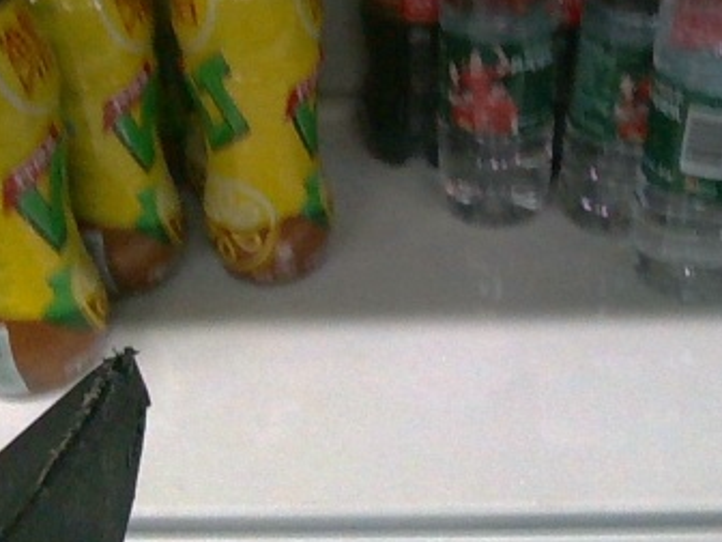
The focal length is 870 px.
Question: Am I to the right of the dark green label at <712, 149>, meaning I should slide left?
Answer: Nope.

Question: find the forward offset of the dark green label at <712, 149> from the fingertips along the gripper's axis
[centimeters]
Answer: About 27.1 centimeters.

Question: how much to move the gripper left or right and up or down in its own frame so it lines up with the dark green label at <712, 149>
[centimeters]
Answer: Right 12.9 centimeters, down 10.9 centimeters.

